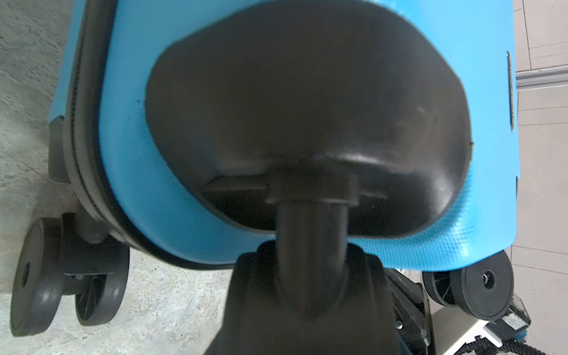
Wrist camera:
Operator: Let me know the depth of pixel (179,319). Tell me briefly.
Robot: Looks like 27.4 cm.
Operator: distance from camera to pixel (530,33)? Tell me briefly.
Robot: Looks like 60.0 cm.
Operator: depth of pixel (545,304)
Tell me briefly.
Robot: Estimated at 63.0 cm.
Operator: i need the depth for pixel (522,67)
Tell me briefly.
Robot: Pixel (522,67) sits about 69.5 cm away.
Operator: what is distance of pixel (47,268) to the camera
Tell me briefly.
Robot: The camera is 16.8 cm from pixel (47,268).
